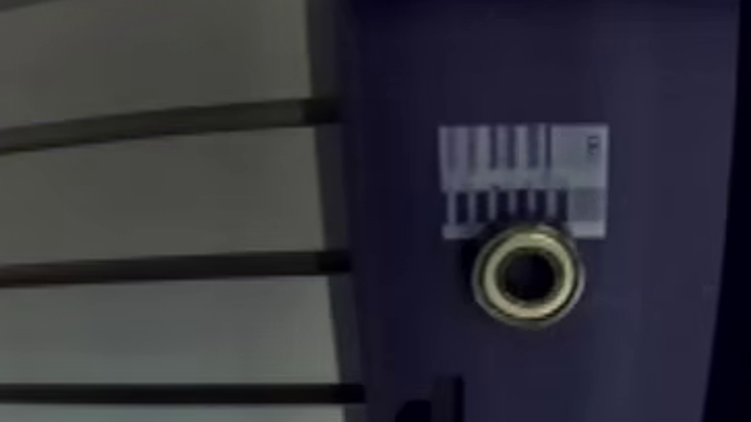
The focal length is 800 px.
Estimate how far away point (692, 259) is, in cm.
24.9
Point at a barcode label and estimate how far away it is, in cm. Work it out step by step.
Location: (526, 174)
Edges: (441, 182), (607, 182)
Apparent span = 607 - 441 = 166 px
Real span ≈ 5.0 cm
Depth = focal length × real span / apparent span = 800 × 5.0 / 166 = 24.1 cm
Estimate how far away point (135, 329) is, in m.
0.266
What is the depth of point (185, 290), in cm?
26.0
